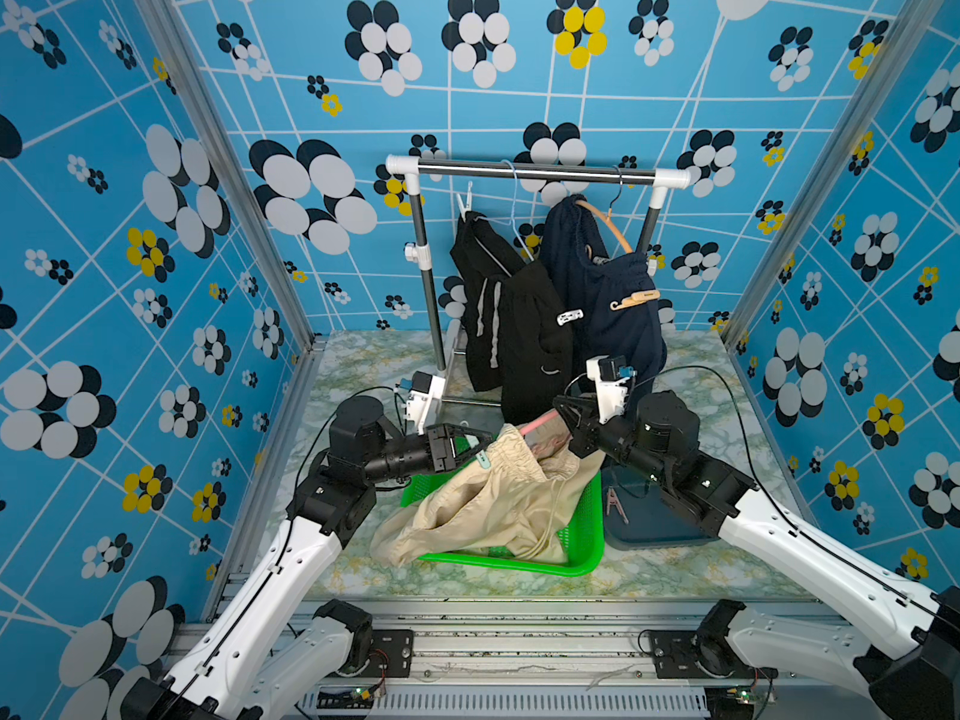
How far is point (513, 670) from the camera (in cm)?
73.9
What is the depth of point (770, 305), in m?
1.095
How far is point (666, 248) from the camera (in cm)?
105.4
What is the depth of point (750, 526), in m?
0.484
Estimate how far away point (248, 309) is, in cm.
100.3
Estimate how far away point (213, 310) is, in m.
0.881
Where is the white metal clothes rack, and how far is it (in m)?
(418, 252), 0.824 m
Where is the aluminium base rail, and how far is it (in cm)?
(474, 660), 75.8 cm
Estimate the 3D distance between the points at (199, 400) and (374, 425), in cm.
50.2
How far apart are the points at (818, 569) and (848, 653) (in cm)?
13.3
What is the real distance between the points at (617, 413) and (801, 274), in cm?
69.7
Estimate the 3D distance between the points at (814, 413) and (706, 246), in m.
0.439
